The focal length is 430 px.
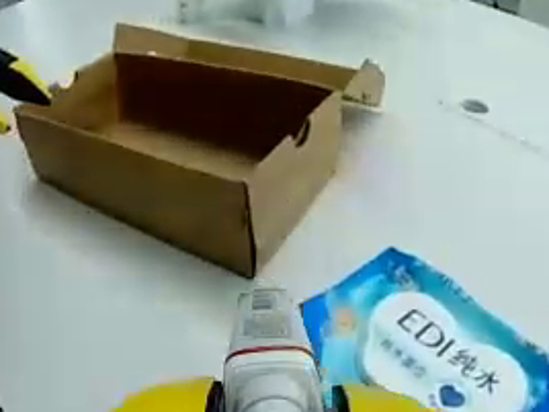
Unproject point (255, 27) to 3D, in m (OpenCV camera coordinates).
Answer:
(-0.038, -0.343, 0.788)

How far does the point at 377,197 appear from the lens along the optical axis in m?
0.392

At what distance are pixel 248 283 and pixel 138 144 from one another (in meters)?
0.235

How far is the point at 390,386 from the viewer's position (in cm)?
21.6

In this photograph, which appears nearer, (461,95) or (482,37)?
(461,95)

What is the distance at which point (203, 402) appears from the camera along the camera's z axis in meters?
0.091

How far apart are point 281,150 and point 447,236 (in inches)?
6.50

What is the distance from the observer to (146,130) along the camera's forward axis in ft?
1.616

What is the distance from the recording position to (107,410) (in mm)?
240

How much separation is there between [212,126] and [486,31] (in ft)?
2.179

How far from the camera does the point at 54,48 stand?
79.1 centimetres

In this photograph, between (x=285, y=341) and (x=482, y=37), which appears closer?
(x=285, y=341)

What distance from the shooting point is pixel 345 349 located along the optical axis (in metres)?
0.238

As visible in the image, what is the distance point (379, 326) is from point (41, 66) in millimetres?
764

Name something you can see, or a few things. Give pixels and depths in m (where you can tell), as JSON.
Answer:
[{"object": "clear plastic bottle", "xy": [267, 361]}, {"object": "blue wipes pack", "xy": [445, 361], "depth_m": 0.223}]

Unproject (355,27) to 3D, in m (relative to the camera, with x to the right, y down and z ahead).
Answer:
(0.157, -0.343, 0.778)

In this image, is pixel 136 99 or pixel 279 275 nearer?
pixel 279 275

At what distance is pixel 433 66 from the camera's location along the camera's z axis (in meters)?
0.628
